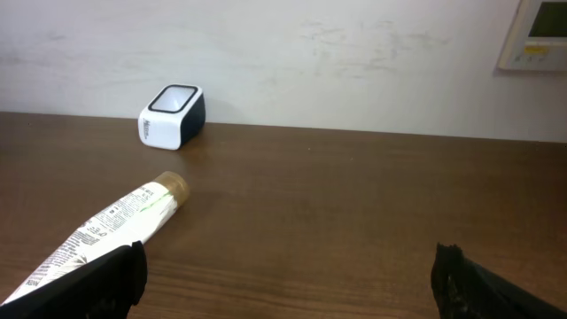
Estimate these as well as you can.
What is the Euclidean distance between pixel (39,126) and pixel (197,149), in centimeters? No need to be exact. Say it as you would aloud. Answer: thirty-eight centimetres
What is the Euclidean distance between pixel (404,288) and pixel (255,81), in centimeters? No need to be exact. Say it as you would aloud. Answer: forty-six centimetres
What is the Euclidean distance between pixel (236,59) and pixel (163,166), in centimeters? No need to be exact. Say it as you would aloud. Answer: twenty-five centimetres
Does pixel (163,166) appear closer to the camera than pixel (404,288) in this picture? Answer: no
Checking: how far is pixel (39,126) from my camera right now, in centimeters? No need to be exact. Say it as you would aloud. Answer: sixty-two centimetres
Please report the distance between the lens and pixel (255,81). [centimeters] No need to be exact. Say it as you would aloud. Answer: fifty-nine centimetres
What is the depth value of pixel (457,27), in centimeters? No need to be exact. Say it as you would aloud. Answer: fifty centimetres
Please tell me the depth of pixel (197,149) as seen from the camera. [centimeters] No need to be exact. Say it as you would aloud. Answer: fifty-four centimetres
